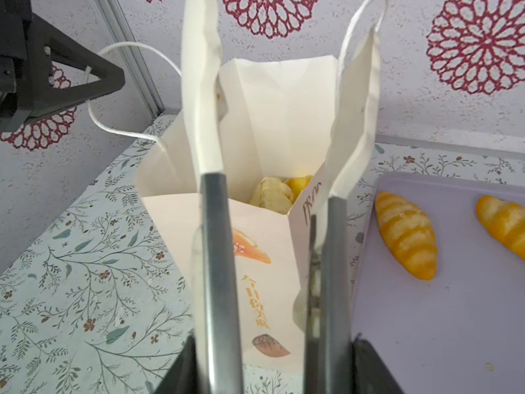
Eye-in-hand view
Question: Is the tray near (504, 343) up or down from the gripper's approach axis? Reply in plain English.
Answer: It's down.

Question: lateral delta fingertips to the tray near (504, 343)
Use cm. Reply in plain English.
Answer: I'd say 25.0 cm to the right.

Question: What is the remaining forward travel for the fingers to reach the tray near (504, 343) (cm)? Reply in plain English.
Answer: Looks like 18.4 cm.

